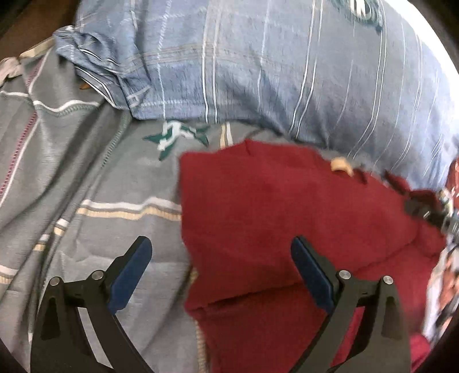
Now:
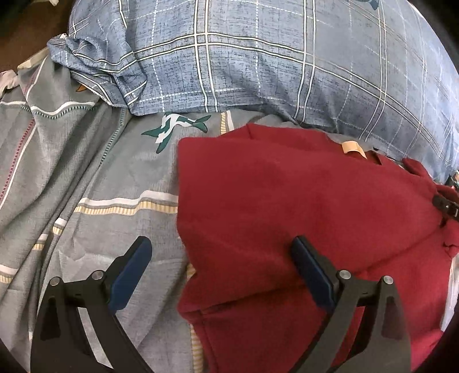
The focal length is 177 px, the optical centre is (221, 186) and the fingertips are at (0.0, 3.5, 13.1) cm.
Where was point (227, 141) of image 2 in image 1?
[227, 155]
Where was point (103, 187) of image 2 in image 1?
[106, 190]
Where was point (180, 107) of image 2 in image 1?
[181, 114]
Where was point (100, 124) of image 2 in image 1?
[103, 126]
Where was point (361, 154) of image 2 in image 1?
[347, 173]
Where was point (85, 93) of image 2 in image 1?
[89, 92]
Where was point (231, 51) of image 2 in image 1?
[237, 65]
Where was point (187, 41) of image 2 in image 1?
[195, 51]
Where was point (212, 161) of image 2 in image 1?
[215, 176]
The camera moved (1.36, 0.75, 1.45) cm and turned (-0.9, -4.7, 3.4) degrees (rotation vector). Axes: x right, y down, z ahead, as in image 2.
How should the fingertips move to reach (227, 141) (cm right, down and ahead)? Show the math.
Same point in image 1: (227, 155)
Lens distortion: small
With the camera's turn undone = (227, 155) rotated by (0.9, 4.7, -3.4) degrees = (240, 151)
Shift in x = 240 − 227 = 13 px
Pixels from centre = 240 − 221 = 19 px
Depth = (focal length × move right − pixels from centre × move ahead) ÷ shift = (177 × 1.36 − 19 × 1.45) ÷ 13 = (240.72 − 27.55) ÷ 13 = 213.17 ÷ 13 = 16.4 cm
Right of the camera = (x − centre x) × depth ÷ focal length = (227 − 221) × 16.4 ÷ 177 = 0.6 cm
Down from the camera = (y − centre y) × depth ÷ focal length = (141 − 186) × 16.4 ÷ 177 = -4.2 cm
From the fingertips = (right, down, depth) − fingertips = (0.6, -4.2, 16.4) − (0.0, 3.5, 13.1) = (0.6, -7.7, 3.3) cm
Between the fingers? no
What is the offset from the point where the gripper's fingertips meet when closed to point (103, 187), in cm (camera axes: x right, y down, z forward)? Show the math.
Same point in image 1: (106, 190)
Lens distortion: too large to triangulate
Depth ≈ 15.2 cm
Right of the camera ≈ -12.0 cm
Down from the camera ≈ 0.0 cm
From the fingertips = (right, down, depth) − fingertips = (-12.0, 0.0, 15.2) − (0.0, 3.5, 13.1) = (-12.0, -3.5, 2.1) cm
Between the fingers? no
